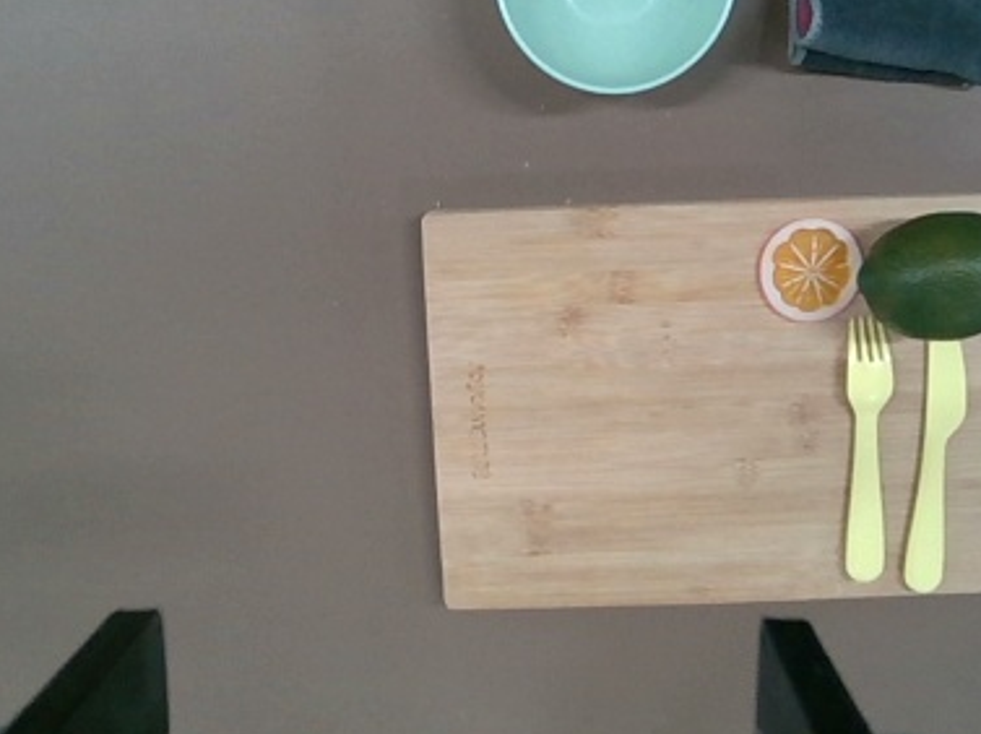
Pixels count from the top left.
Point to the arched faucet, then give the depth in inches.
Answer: Not in view
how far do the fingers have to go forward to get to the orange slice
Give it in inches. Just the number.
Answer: 15.5
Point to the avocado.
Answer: 948,274
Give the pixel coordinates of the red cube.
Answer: No red cube in view
